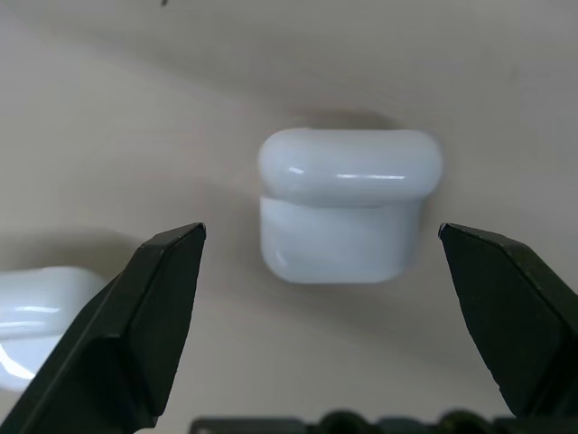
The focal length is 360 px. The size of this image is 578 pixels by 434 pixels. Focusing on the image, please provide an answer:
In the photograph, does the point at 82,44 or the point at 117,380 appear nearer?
the point at 117,380

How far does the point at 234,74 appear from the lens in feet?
0.34

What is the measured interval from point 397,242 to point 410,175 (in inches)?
0.90

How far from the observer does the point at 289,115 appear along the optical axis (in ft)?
0.34

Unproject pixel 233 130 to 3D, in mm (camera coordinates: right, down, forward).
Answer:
(-17, -26, 106)

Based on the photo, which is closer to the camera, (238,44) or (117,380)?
(117,380)

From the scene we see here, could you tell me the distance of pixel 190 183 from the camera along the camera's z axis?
10.9cm

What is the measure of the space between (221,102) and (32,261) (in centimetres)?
8.3

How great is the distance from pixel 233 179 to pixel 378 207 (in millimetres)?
44

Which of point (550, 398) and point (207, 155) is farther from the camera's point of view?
point (207, 155)

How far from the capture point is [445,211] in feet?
0.35

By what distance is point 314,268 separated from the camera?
107 millimetres

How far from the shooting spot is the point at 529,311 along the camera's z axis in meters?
0.07

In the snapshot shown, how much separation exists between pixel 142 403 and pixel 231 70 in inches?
3.41

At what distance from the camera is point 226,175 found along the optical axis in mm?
108

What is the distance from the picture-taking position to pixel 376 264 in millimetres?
106

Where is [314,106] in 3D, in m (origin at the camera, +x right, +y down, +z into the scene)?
(0.007, -0.033, 0.103)

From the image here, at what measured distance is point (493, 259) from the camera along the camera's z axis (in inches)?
3.04

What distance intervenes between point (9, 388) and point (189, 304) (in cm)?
7.6

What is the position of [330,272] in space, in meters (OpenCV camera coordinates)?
(0.012, 0.016, 0.107)

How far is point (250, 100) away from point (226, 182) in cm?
2.5
